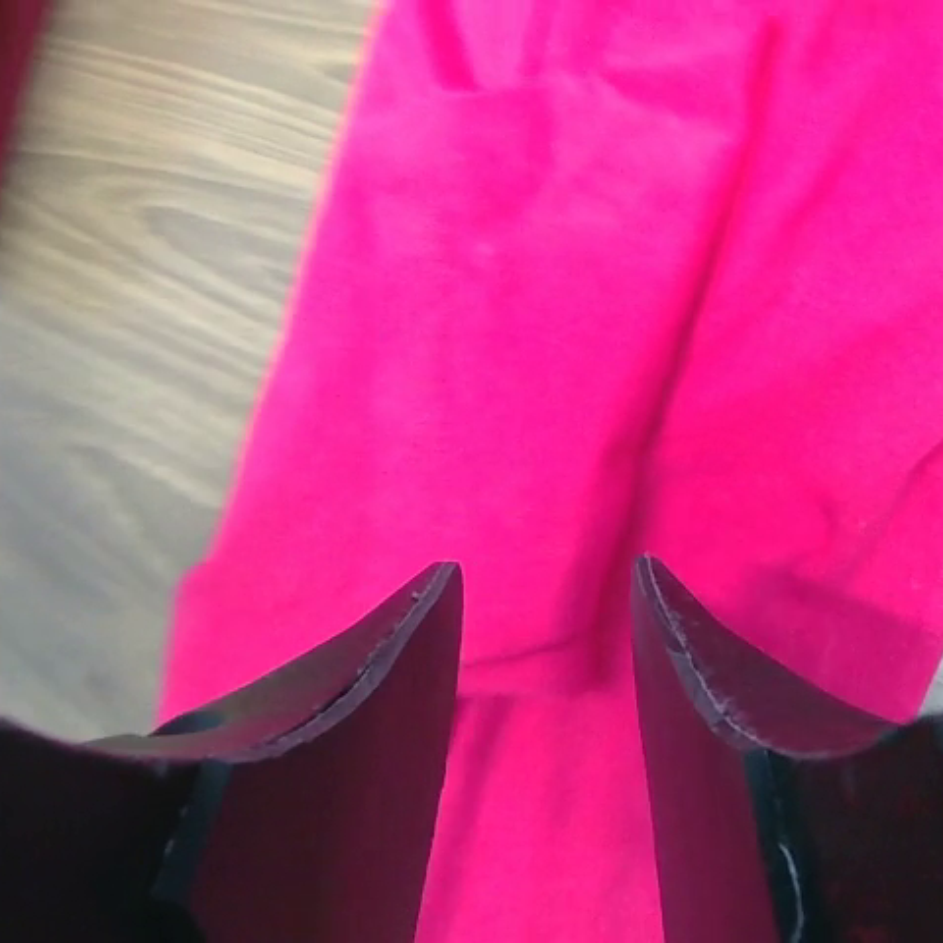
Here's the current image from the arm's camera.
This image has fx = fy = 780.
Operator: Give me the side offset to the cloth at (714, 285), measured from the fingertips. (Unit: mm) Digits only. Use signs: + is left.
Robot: -43
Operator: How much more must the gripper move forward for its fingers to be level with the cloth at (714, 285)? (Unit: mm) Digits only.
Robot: 89
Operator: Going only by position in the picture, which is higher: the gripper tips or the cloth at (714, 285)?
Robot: the cloth at (714, 285)
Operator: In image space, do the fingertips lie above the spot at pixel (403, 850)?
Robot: yes
